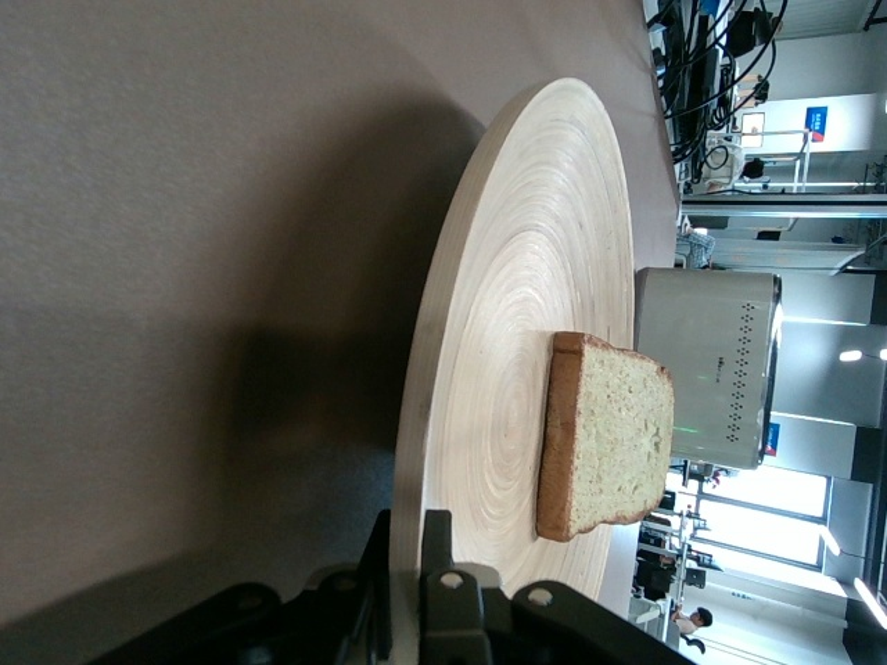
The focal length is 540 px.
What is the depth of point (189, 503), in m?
0.138
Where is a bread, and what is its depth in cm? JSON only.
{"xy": [611, 395], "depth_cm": 32.5}
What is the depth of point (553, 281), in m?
0.280
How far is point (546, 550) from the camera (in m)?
0.305
